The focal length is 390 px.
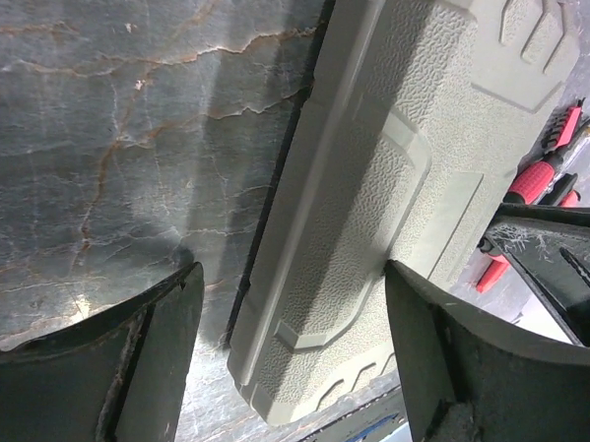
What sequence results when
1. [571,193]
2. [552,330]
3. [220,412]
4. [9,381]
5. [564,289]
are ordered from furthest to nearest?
1. [552,330]
2. [571,193]
3. [220,412]
4. [564,289]
5. [9,381]

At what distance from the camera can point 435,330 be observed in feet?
0.308

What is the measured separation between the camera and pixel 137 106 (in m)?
0.109

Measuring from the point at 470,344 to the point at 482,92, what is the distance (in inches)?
3.51

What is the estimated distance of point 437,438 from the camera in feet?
0.308

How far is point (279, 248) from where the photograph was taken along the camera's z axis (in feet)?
0.479

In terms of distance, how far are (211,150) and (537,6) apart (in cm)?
11.6

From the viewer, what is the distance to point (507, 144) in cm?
16.4

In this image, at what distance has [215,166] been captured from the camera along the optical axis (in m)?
0.136

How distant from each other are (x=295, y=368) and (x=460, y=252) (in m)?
0.102

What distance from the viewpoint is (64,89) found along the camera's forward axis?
0.315 feet

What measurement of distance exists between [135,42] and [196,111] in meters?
0.026

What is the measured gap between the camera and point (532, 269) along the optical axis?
0.659 ft

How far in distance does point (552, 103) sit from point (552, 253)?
0.074 m

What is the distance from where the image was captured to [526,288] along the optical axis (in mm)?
663

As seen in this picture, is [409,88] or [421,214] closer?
[409,88]

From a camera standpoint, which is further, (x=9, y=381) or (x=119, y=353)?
(x=119, y=353)

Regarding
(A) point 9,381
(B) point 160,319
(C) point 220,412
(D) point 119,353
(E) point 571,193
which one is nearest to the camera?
(A) point 9,381

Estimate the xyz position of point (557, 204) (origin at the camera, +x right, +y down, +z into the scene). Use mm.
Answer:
(288, -18, 415)

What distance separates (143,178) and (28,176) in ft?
0.099

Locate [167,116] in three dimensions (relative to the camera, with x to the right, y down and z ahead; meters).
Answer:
(-0.038, -0.031, 0.116)

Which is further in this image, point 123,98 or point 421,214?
point 421,214

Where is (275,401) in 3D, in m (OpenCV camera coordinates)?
(-0.008, 0.075, 0.159)
